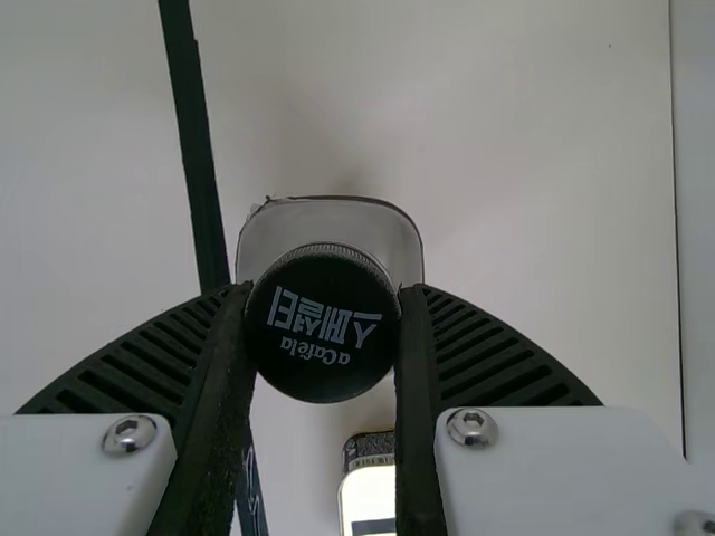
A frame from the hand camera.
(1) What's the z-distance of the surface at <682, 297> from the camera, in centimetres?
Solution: 30 cm
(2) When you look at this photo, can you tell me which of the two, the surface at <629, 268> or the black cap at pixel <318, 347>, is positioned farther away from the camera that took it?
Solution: the surface at <629, 268>
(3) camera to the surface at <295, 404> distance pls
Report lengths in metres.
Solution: 0.29 m
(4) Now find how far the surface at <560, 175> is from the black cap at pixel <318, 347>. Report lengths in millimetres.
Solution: 243 mm
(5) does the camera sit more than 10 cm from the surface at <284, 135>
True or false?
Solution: true
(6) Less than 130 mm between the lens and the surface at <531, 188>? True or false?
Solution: false
